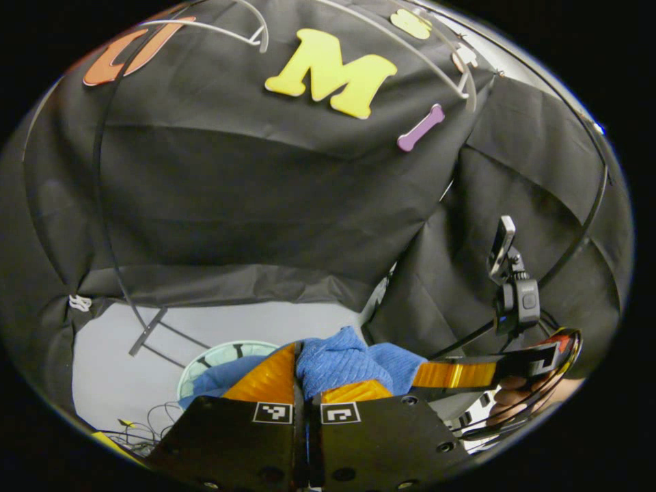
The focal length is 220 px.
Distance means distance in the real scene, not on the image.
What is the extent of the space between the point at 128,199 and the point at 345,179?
0.708m

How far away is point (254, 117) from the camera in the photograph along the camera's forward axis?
1.477 ft

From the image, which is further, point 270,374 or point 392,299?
point 392,299

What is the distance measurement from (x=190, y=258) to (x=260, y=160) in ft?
1.636

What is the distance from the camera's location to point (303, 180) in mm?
666

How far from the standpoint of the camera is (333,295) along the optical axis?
120.5 centimetres

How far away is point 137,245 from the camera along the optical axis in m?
0.558

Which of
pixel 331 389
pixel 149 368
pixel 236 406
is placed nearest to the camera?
pixel 236 406

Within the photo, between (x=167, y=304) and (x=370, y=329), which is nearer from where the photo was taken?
(x=167, y=304)

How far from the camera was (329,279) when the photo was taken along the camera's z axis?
3.700 feet

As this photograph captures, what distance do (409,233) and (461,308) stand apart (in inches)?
17.95

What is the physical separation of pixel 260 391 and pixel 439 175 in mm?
936

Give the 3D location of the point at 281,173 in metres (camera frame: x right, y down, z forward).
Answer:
(-0.136, -0.249, 0.618)

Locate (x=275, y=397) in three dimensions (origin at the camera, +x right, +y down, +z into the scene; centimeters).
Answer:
(-2.2, 7.7, 7.3)

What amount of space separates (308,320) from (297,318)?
2.43 inches

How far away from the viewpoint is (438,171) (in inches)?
29.48

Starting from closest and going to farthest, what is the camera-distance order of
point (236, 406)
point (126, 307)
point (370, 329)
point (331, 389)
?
point (236, 406) → point (331, 389) → point (126, 307) → point (370, 329)

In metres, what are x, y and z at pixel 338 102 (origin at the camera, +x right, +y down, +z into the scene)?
(0.042, -0.468, 0.499)

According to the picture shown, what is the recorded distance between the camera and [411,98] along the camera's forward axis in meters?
0.520

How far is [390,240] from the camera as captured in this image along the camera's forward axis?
0.980 meters

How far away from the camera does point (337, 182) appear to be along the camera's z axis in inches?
27.75

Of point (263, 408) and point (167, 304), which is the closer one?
point (263, 408)

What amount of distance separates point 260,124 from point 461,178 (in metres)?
0.801
